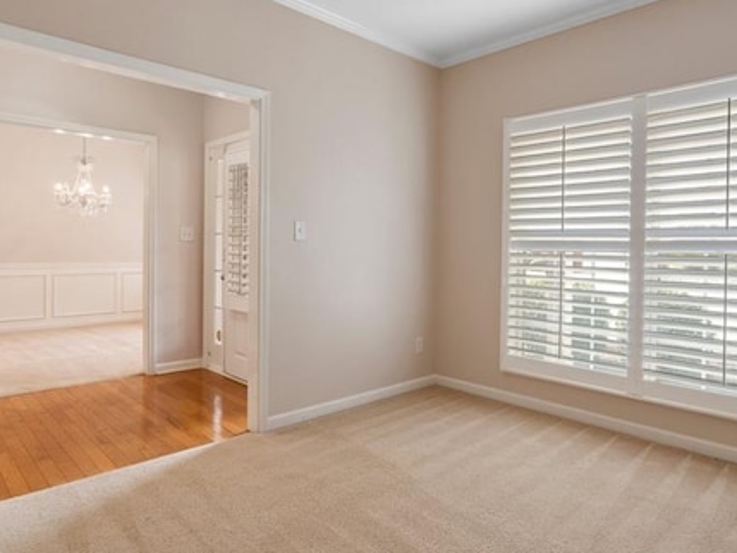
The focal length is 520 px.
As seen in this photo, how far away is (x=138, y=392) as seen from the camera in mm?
4339

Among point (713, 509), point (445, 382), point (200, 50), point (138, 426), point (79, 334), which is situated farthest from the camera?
point (79, 334)

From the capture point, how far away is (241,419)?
3.71 meters

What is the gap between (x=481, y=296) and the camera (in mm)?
4236

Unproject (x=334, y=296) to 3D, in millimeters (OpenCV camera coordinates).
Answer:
(-252, 137, 3808)

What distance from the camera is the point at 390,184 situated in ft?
13.6

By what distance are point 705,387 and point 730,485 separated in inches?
21.3

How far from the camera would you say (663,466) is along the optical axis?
2961 mm

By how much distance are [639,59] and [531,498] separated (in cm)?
272

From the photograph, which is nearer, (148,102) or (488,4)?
(488,4)

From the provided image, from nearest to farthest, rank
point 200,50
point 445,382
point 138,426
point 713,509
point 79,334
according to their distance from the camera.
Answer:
point 713,509 < point 200,50 < point 138,426 < point 445,382 < point 79,334

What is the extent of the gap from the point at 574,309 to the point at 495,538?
6.14 ft

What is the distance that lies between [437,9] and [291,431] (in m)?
3.02

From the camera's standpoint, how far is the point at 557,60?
364 centimetres

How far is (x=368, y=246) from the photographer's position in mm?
4020

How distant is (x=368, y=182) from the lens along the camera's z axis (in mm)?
3973

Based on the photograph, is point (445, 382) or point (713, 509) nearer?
point (713, 509)

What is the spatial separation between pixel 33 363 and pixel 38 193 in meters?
3.17

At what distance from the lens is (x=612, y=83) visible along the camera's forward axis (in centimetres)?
336

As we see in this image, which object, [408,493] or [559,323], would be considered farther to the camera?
[559,323]

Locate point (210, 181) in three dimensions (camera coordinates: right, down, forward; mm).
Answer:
(-1551, -944, 5030)

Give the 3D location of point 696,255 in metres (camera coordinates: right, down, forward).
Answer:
(1.93, -0.13, 3.03)

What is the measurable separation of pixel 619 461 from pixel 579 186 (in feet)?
5.76
